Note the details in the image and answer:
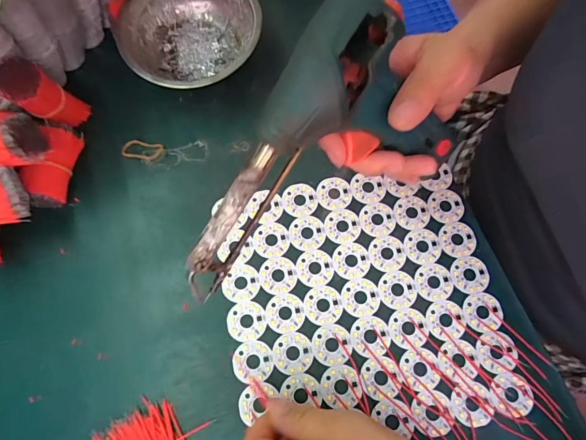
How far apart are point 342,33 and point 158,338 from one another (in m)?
0.249

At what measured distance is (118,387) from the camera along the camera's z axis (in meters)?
0.271

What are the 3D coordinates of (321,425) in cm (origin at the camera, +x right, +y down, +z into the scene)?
(1.7, 11.7, 20.5)

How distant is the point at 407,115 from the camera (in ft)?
0.672

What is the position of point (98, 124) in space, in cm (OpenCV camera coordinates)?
(-18.6, -9.0, 35.7)

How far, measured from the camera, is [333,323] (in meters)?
0.285

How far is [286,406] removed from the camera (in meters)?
0.232

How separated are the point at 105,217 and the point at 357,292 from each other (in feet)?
0.742

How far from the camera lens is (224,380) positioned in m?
0.273

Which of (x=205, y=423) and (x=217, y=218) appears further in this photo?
(x=205, y=423)

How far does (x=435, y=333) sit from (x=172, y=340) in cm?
20.6

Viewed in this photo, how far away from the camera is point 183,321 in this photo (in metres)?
0.291

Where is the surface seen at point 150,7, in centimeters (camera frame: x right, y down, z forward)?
(-13.6, -20.3, 36.0)

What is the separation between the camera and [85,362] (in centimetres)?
27.8

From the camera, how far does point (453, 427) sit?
25.8 centimetres

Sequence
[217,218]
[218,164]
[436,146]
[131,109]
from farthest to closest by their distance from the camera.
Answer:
[131,109] → [218,164] → [436,146] → [217,218]

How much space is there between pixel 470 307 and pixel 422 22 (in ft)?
3.060

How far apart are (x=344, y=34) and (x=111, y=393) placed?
11.18 inches

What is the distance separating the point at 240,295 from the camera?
0.293 meters

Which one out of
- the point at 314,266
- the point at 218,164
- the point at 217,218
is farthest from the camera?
the point at 218,164

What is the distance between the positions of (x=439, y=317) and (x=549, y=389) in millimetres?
92

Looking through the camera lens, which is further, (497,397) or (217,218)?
(497,397)
